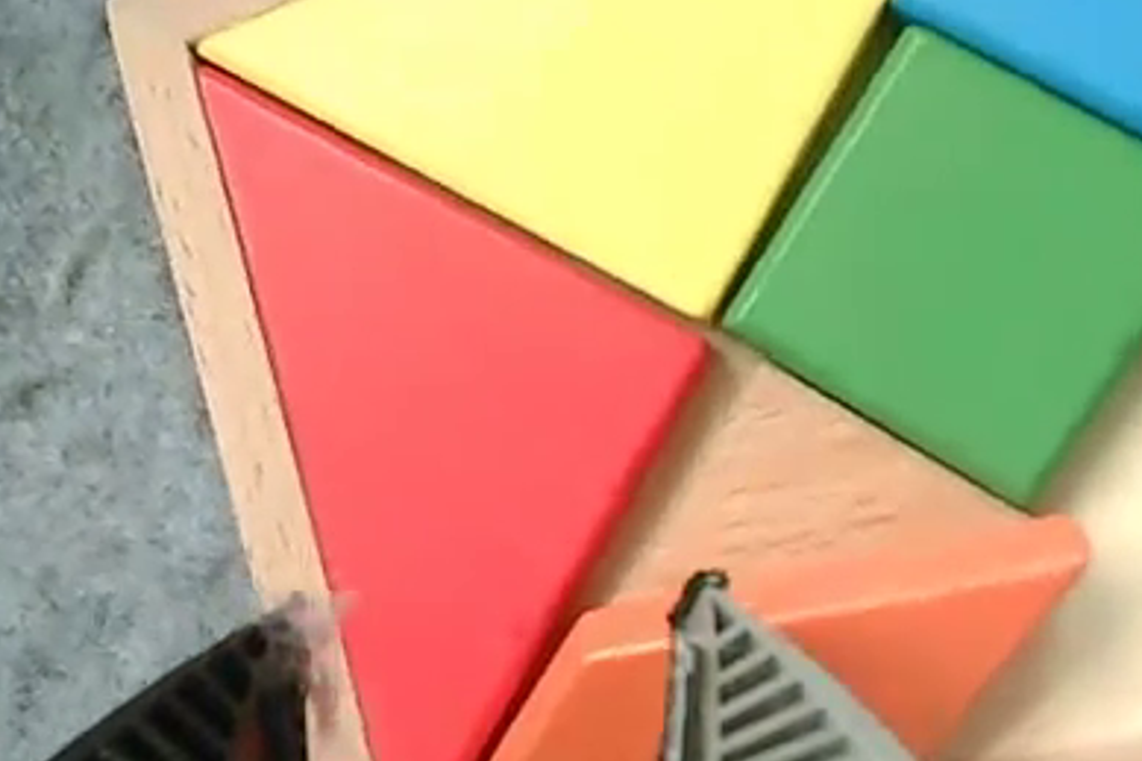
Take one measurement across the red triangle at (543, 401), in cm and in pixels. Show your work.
Actual span ≈ 4.8 cm
Edges: (299, 465), (708, 359)
Span in the image = √((708 - 299)² + (465 - 359)²) = 423 px
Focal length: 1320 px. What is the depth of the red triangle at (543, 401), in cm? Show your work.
Distance from the camera = focal length × actual span / span in the image = 1320 × 4.8 / 423 = 15.0 cm
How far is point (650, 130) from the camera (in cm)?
14.3
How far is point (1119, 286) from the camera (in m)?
0.13
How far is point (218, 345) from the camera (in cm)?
16.0
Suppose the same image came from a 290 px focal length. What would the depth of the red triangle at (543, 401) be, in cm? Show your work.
Distance from the camera = focal length × actual span / span in the image = 290 × 4.8 / 423 = 3.3 cm
